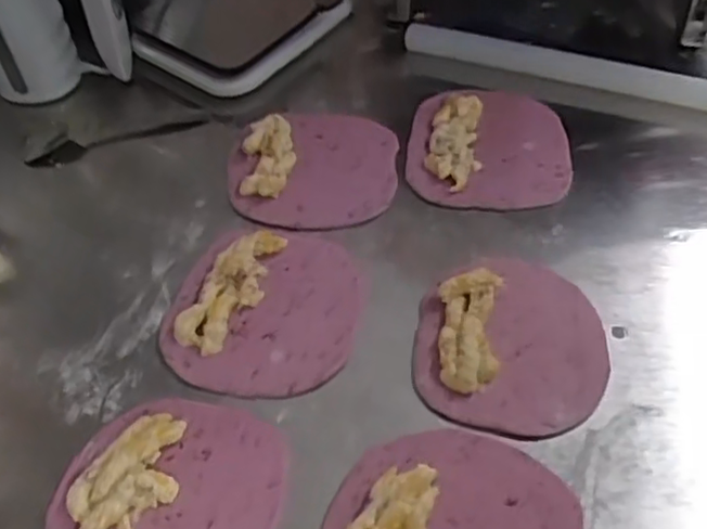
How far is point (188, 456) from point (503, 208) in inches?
12.10

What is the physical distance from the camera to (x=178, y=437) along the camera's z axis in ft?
1.492

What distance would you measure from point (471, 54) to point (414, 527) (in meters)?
0.451

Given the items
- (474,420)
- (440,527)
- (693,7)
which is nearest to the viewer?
(440,527)

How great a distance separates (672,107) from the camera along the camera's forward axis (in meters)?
0.667

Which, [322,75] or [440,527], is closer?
[440,527]

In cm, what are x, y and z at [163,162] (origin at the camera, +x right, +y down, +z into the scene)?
(-19.8, -10.6, 75.4)

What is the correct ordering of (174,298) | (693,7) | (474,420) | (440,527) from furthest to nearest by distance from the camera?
1. (693,7)
2. (174,298)
3. (474,420)
4. (440,527)

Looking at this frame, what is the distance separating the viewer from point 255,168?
59.4 cm

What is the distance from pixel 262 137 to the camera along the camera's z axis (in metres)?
0.603

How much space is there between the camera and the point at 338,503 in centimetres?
44.9

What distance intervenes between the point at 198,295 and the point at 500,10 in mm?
463

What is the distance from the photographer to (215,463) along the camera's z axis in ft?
1.492

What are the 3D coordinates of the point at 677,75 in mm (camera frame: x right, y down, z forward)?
(288, -169, 647)

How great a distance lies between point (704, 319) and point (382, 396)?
9.50 inches

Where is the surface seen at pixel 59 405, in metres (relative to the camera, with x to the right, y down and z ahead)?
(-0.193, 0.093, 0.476)

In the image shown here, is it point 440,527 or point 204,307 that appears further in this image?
point 204,307

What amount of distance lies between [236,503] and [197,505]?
23 millimetres

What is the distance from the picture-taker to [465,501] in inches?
17.13

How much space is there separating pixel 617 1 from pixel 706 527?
0.510 metres

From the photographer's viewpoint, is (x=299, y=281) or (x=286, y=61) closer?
(x=299, y=281)

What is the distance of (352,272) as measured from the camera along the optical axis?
543 mm

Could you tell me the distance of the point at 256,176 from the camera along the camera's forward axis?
1.919 feet
